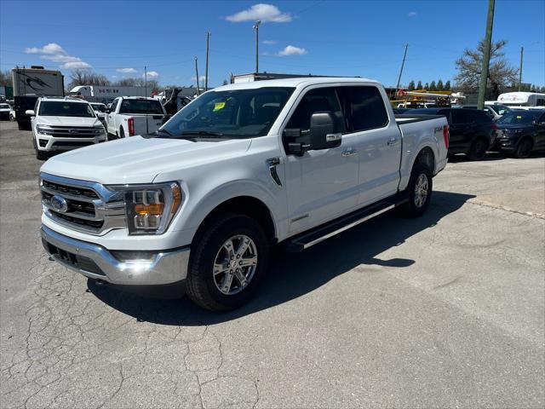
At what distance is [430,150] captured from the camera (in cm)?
674

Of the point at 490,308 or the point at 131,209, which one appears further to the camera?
the point at 490,308

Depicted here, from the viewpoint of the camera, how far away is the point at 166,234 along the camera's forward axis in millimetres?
3160

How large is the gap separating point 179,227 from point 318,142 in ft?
5.08

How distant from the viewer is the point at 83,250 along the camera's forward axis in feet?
10.8

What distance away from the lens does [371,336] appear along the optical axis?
337 centimetres

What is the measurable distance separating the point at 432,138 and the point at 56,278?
5553mm

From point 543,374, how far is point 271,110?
3107 mm

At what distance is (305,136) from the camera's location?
4.10 metres

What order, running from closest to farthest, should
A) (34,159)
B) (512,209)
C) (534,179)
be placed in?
1. (512,209)
2. (534,179)
3. (34,159)

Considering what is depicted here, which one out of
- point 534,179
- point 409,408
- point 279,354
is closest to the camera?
point 409,408

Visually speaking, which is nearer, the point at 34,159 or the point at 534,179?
the point at 534,179

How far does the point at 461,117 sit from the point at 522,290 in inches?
414

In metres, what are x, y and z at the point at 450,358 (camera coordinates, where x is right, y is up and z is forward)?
(1.30, -1.12, 3.11)

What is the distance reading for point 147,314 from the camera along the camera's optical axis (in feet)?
12.3

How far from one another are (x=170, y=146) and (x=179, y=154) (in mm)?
398

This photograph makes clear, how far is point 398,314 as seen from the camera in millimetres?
3719

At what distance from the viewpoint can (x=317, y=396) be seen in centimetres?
270

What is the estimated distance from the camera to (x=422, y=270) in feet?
15.4

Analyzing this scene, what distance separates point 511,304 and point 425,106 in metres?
26.9

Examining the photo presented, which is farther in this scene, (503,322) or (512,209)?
(512,209)

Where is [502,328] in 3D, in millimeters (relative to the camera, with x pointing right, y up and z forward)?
(1913, -1029, 3533)

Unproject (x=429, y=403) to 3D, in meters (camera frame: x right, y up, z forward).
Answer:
(0.98, -1.24, 2.65)
